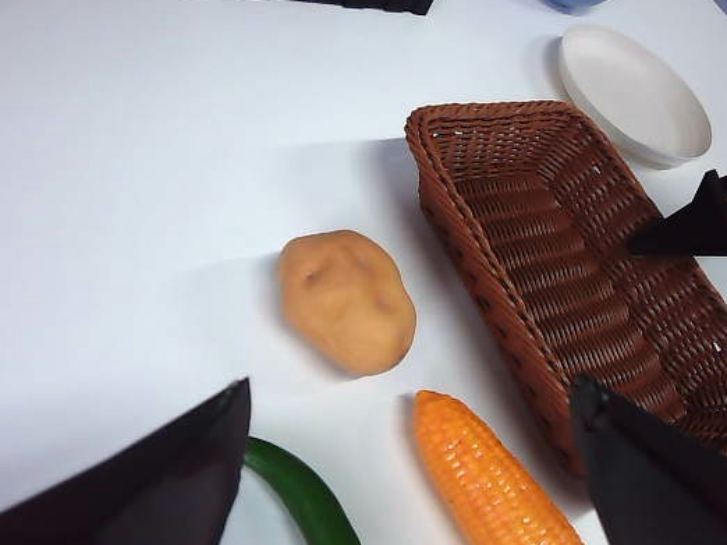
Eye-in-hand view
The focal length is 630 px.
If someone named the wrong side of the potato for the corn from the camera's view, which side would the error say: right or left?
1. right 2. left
2
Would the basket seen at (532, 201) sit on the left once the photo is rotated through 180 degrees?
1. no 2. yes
2
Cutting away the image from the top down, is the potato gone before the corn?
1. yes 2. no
1
